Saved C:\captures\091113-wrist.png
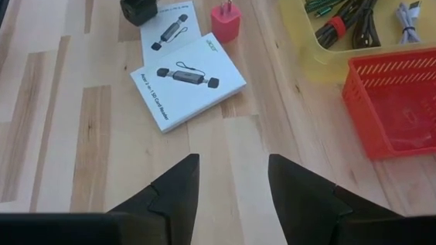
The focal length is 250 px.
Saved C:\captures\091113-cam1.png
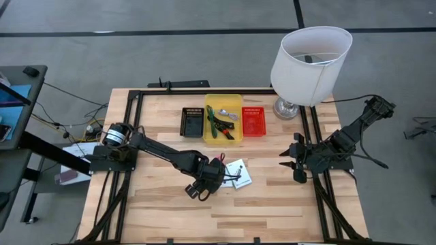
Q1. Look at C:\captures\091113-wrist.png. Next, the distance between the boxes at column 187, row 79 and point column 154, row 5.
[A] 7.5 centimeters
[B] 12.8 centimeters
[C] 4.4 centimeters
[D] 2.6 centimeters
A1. B

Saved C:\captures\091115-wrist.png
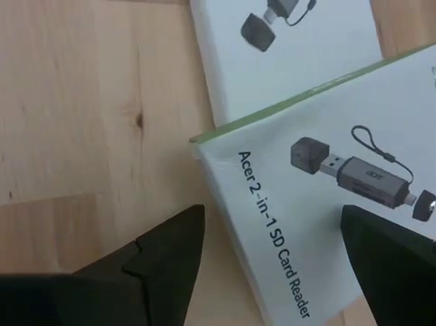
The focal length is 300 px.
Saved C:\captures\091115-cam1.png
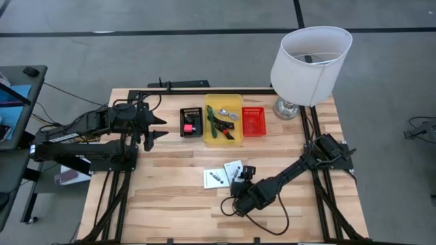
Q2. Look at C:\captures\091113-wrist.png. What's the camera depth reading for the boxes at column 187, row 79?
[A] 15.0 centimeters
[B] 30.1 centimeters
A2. B

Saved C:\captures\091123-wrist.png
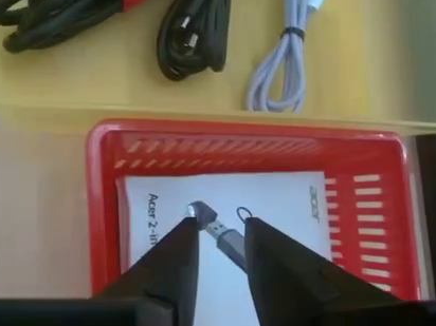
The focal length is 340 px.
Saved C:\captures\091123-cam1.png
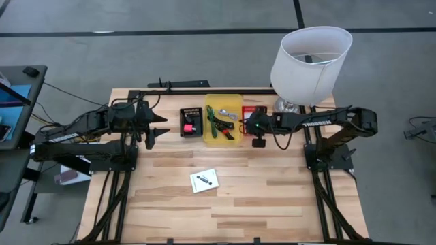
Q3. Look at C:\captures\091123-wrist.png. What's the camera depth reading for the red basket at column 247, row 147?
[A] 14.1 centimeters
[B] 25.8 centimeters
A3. A

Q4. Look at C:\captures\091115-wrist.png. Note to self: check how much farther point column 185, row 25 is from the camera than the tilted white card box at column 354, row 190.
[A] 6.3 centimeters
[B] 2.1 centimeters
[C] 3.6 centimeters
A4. B

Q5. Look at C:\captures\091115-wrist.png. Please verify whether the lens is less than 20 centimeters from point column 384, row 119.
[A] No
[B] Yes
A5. B

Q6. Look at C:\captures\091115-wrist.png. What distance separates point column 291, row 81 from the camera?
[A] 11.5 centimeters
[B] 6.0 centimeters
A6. A

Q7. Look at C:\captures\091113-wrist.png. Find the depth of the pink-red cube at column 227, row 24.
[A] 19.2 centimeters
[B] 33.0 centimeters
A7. B

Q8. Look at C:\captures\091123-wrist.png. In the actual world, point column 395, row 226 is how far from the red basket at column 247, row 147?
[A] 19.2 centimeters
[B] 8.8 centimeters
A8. B

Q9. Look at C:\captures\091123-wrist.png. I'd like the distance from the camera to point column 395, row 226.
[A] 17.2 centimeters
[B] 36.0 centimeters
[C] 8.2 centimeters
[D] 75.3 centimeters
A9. A

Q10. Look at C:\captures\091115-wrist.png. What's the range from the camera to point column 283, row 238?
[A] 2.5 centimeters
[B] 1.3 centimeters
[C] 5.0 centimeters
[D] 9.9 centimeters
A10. D

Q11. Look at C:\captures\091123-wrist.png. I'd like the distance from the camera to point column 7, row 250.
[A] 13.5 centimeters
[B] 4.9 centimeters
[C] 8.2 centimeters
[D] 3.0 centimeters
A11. A

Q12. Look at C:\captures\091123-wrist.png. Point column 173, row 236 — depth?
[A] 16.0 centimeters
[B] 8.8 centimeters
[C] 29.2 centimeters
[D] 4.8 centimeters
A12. B

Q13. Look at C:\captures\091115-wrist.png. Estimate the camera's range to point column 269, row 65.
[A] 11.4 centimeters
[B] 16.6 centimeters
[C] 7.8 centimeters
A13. A

